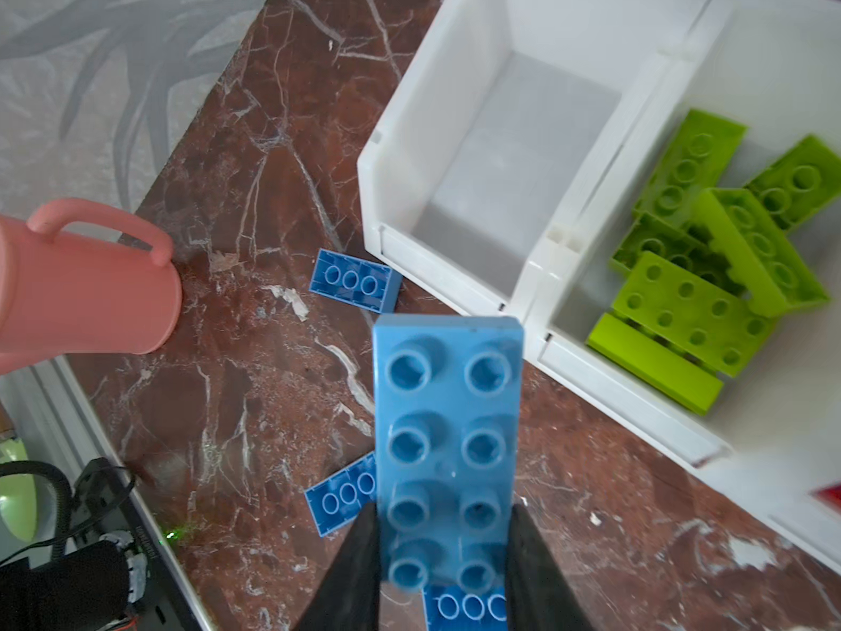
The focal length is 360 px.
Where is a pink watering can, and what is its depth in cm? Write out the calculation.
Pixel: (45, 292)
Edges: (34, 212), (63, 353)
Apparent size = √((63 − 34)² + (353 − 212)²) = 144 px
True size ≈ 10.5 cm
Distance = focal length × true size / apparent size = 360 × 10.5 / 144 = 26.2 cm
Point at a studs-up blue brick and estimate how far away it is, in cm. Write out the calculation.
Pixel: (446, 361)
Edges: (441, 585), (448, 316)
Apparent size = √((448 − 441)² + (585 − 316)²) = 269 px
True size ≈ 6.1 cm
Distance = focal length × true size / apparent size = 360 × 6.1 / 269 = 8.2 cm
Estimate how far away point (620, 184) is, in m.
0.16
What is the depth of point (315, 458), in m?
0.29
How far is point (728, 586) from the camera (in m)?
0.20
